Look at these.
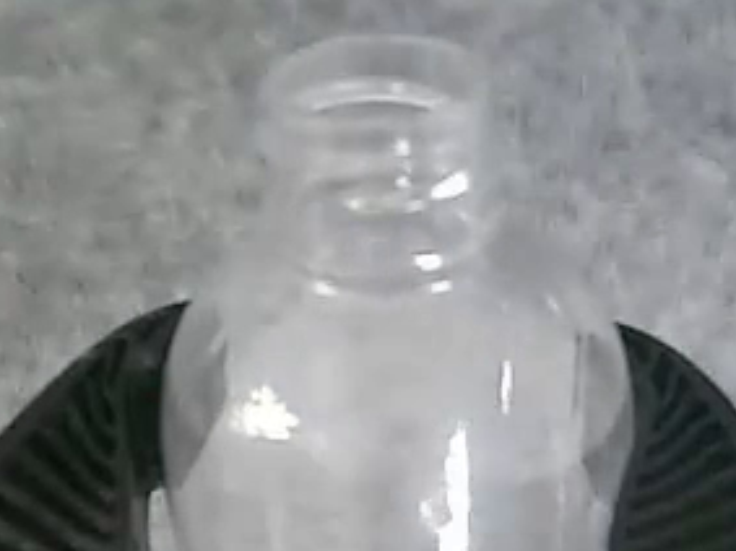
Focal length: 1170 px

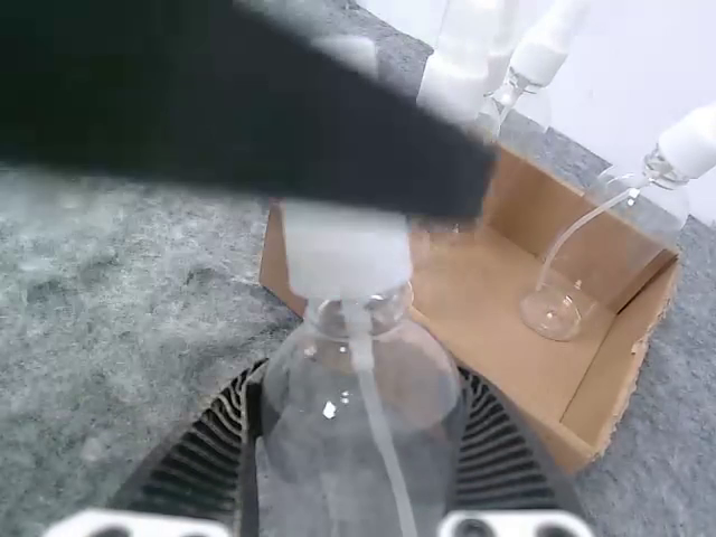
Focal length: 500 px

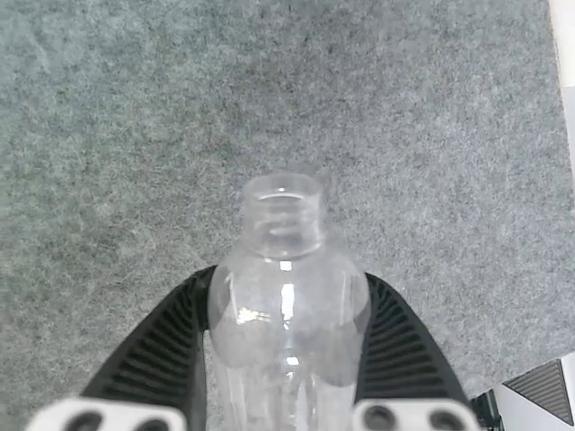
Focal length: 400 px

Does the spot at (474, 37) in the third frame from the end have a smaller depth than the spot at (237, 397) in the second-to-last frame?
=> nope
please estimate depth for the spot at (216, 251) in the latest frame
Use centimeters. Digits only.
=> 24
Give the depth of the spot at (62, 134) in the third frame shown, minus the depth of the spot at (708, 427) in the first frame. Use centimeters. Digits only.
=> 10
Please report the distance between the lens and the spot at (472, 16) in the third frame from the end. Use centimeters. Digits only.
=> 21
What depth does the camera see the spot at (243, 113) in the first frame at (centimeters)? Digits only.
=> 22
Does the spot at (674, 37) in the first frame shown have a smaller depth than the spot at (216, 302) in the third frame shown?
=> nope
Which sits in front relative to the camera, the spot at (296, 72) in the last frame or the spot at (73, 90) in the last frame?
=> spot at (73, 90) in the last frame
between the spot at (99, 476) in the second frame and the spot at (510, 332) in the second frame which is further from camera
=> spot at (510, 332) in the second frame
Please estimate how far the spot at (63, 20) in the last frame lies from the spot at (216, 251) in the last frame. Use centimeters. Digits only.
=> 14
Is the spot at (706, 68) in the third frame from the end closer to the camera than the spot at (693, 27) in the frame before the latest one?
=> yep
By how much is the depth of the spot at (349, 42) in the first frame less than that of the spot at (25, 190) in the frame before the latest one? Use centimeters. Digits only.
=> 4
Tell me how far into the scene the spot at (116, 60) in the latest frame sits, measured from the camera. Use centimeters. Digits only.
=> 21
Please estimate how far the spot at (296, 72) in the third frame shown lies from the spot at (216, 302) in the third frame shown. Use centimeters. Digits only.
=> 17
